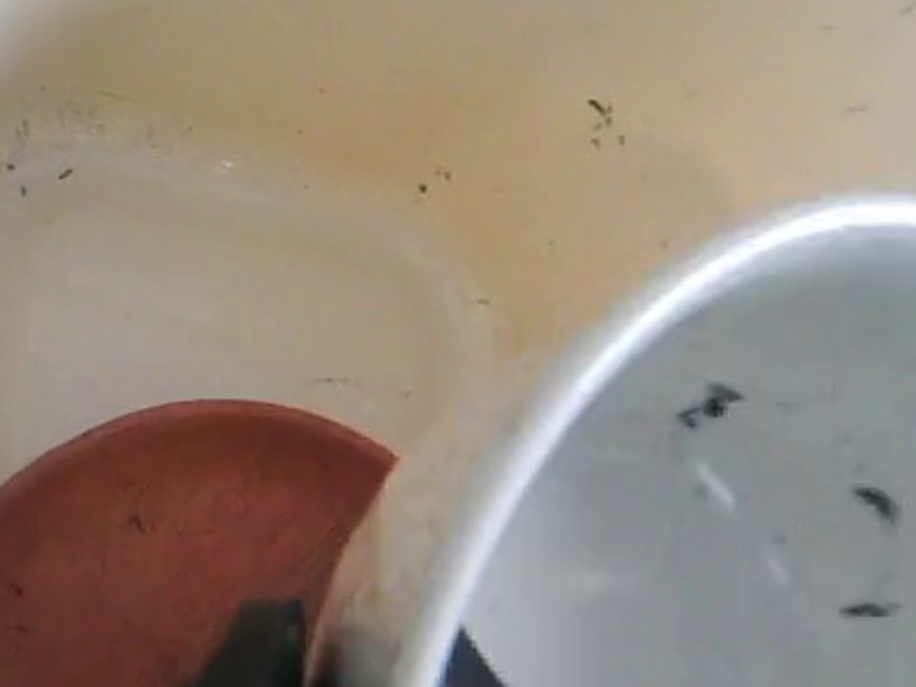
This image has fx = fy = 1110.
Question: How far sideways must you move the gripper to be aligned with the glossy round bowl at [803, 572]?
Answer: My estimate is 6.4 centimeters right.

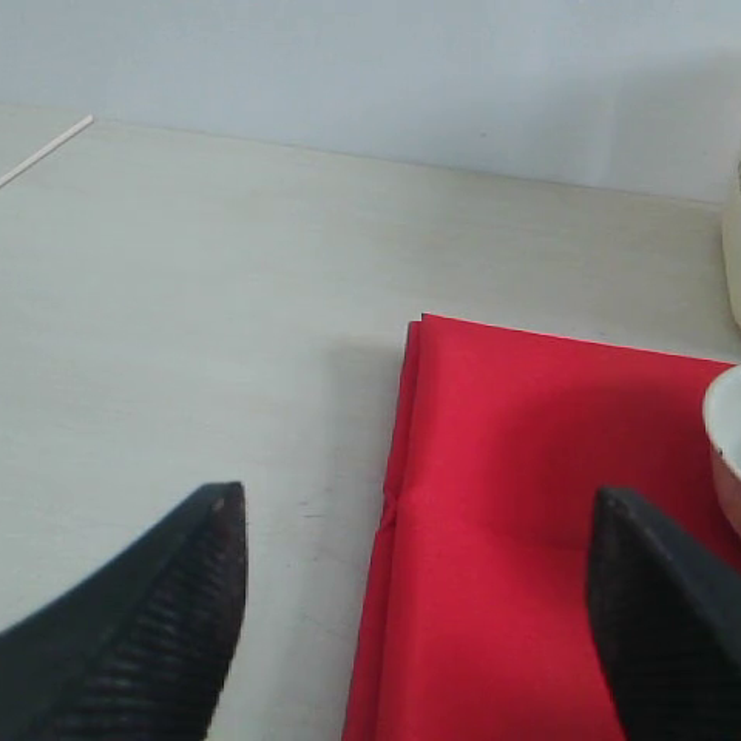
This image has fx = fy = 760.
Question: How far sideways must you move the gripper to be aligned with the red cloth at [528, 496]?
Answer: My estimate is 4.8 centimeters right.

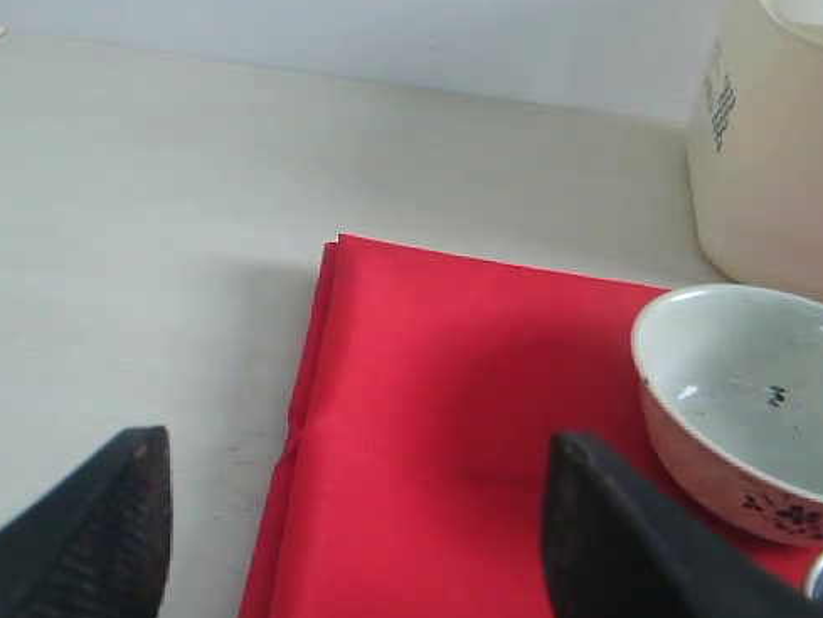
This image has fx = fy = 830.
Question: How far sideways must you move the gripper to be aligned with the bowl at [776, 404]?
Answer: My estimate is 18.7 centimeters right.

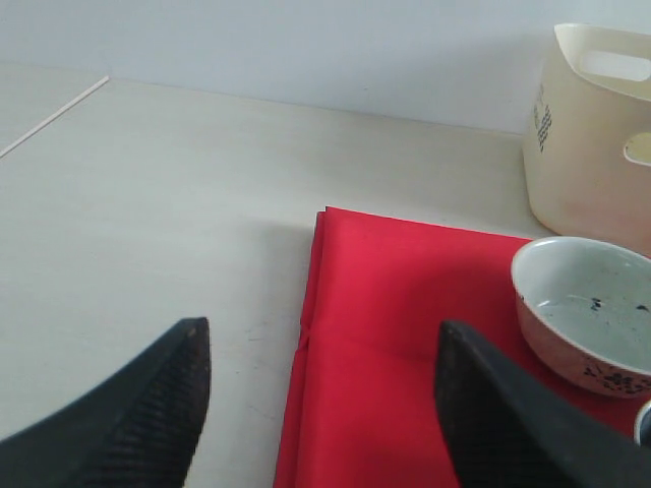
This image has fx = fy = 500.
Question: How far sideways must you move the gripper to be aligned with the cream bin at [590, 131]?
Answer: My estimate is 21.2 centimeters right.

